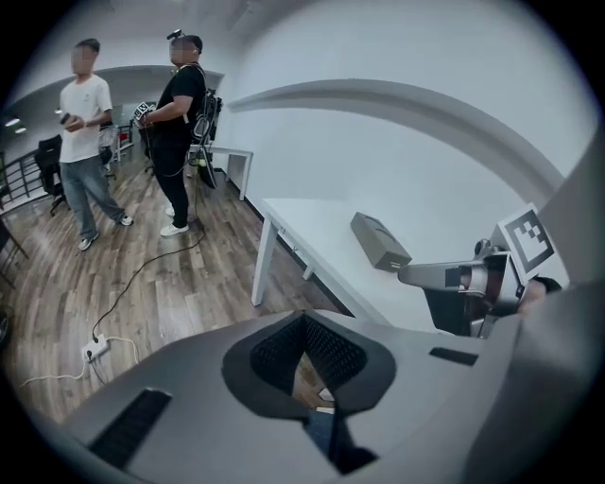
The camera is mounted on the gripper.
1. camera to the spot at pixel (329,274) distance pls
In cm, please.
36.3 centimeters
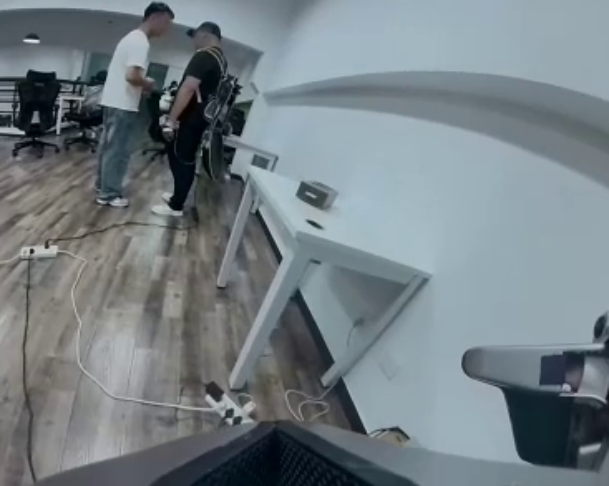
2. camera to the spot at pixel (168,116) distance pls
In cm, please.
181.4 centimeters
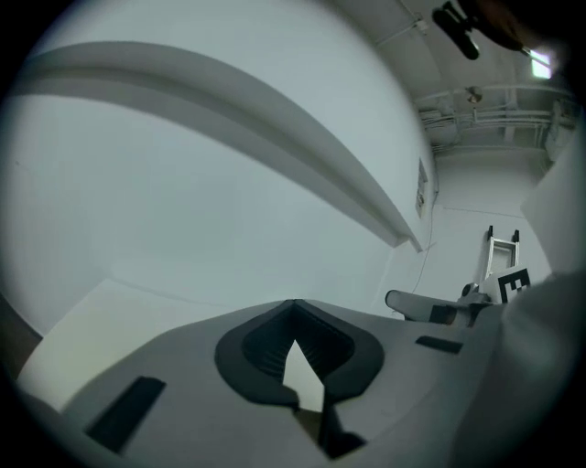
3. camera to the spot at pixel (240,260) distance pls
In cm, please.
46.9 centimeters
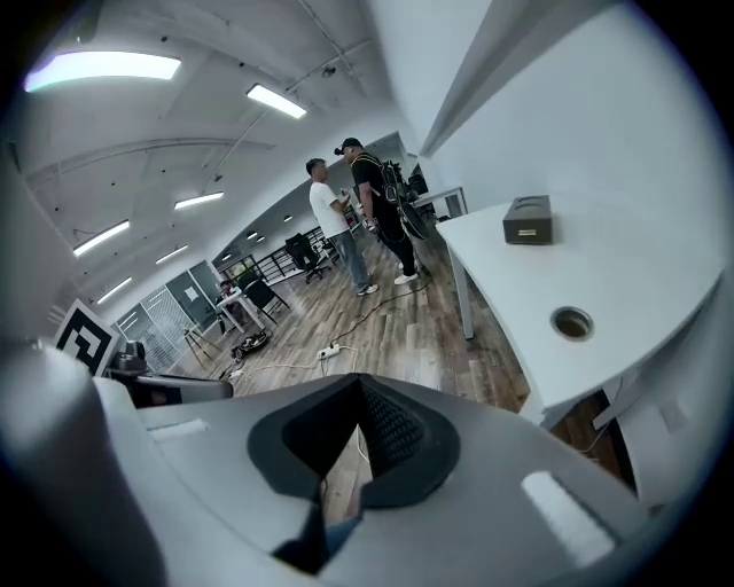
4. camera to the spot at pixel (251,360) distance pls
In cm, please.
207.7 centimeters
